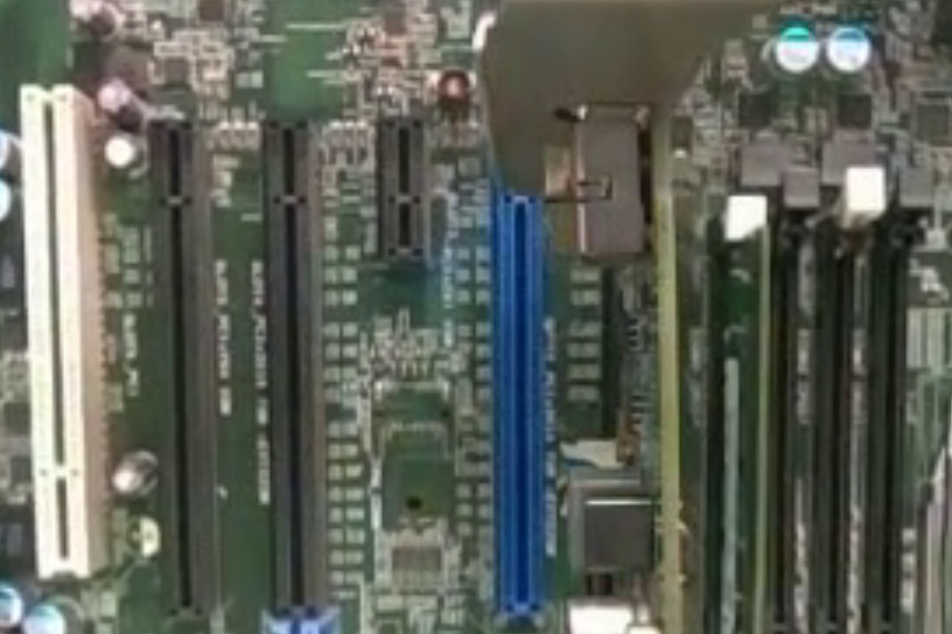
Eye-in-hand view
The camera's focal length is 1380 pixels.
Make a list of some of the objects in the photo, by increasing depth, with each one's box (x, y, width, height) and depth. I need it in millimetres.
- white expansion slot: [21, 84, 87, 494], 239 mm
- black expansion slot: [374, 119, 60, 144], 245 mm
- black memory slot: [147, 119, 73, 494], 249 mm
- blue expansion slot: [490, 193, 60, 427], 251 mm
- black memory slot: [262, 123, 67, 490], 253 mm

